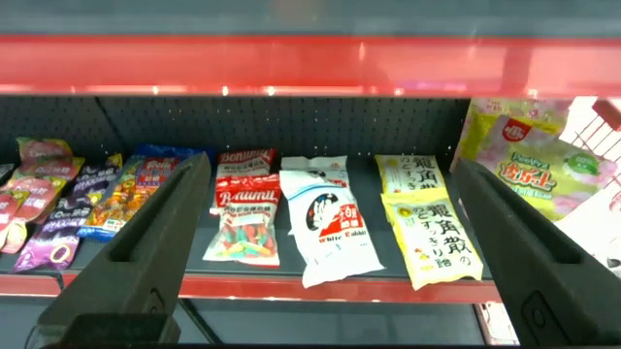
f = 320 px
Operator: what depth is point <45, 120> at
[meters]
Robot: Roughly 0.662 m from the viewpoint.
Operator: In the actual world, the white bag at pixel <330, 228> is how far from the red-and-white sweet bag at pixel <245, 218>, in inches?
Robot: Straight line: 6.0 in.
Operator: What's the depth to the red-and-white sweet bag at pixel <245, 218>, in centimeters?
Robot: 56.6 cm.
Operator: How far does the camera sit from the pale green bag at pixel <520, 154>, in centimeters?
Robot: I'd say 50.7 cm.
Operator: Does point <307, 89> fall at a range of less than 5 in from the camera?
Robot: No
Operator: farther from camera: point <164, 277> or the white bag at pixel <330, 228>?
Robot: Looks like the white bag at pixel <330, 228>.
